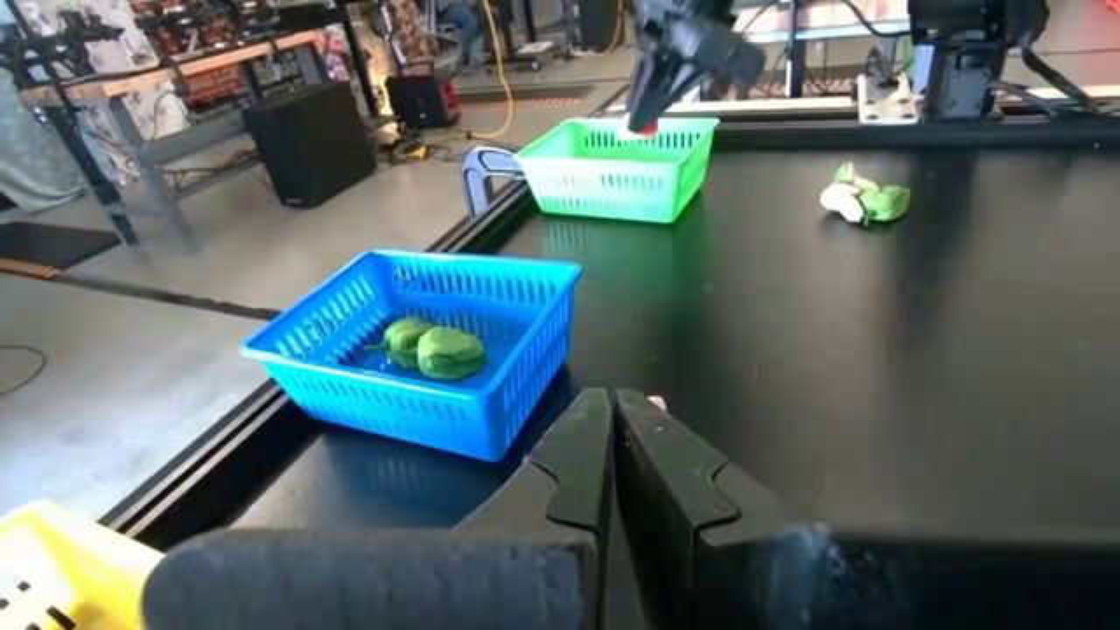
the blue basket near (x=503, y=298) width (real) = 16 cm
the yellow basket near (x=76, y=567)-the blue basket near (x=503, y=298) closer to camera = The yellow basket
